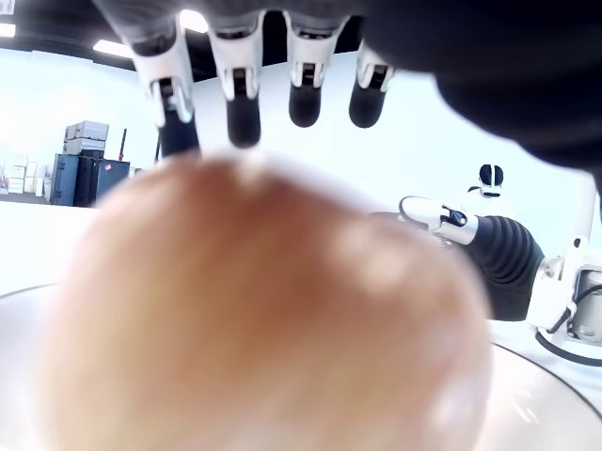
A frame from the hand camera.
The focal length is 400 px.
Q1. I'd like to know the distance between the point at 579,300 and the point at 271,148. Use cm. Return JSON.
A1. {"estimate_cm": 342.9}

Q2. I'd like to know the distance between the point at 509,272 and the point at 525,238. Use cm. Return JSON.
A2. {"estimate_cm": 2.4}

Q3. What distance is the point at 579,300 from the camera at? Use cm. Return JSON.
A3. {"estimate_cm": 19.8}

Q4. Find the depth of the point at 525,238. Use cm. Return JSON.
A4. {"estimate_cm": 21.2}

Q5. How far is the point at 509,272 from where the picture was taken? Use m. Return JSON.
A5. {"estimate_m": 0.215}

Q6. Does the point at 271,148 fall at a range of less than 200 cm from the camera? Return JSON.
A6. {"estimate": false}

